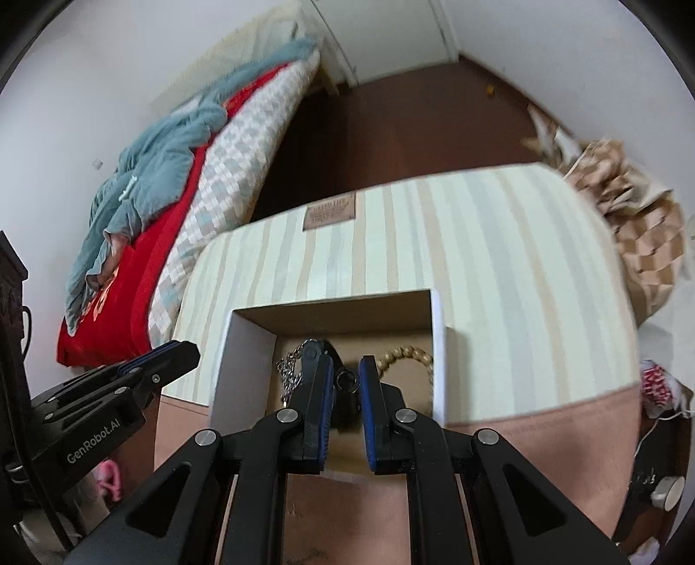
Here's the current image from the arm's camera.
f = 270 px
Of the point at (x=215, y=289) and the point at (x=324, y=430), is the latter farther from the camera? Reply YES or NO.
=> NO
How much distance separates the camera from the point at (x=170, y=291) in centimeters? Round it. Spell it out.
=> forty centimetres
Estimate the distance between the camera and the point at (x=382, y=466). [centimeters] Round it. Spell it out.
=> six centimetres
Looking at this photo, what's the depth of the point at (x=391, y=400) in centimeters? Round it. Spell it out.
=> nine centimetres
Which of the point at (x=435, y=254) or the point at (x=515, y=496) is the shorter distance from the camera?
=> the point at (x=515, y=496)
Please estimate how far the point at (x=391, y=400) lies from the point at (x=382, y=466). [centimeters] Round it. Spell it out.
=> three centimetres
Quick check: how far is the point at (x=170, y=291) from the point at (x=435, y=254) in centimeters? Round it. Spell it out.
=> forty-three centimetres
